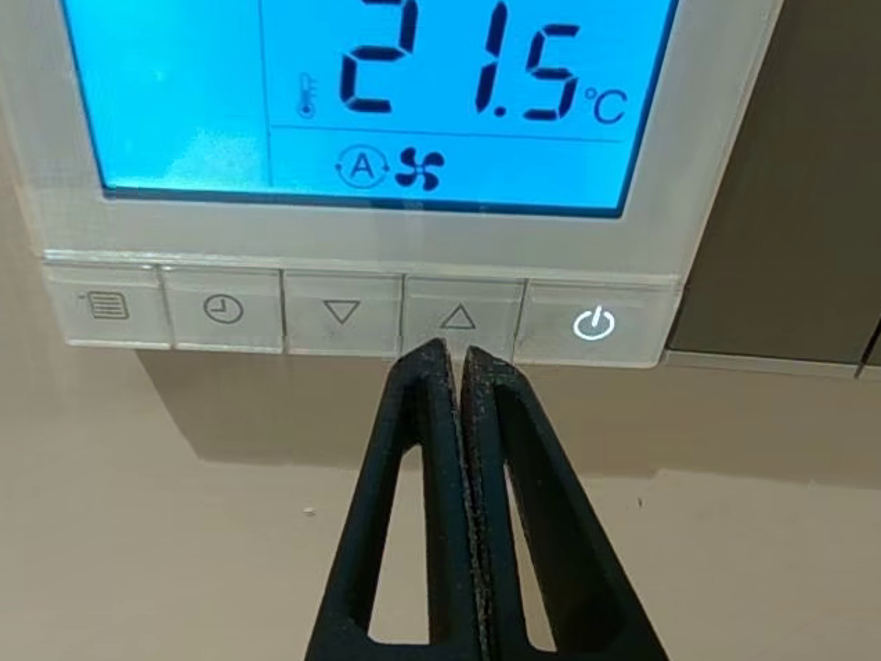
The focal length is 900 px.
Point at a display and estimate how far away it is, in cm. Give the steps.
Location: (385, 50)
Endpoints: (73, 55), (661, 55)
Size in the image = 661 - 73 = 588 px
Real size: about 6.5 cm
Depth = focal length * real size / size in the image = 900 * 6.5 / 588 = 9.9 cm
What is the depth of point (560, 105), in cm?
10.3
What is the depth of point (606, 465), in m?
0.172
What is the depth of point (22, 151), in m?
0.108
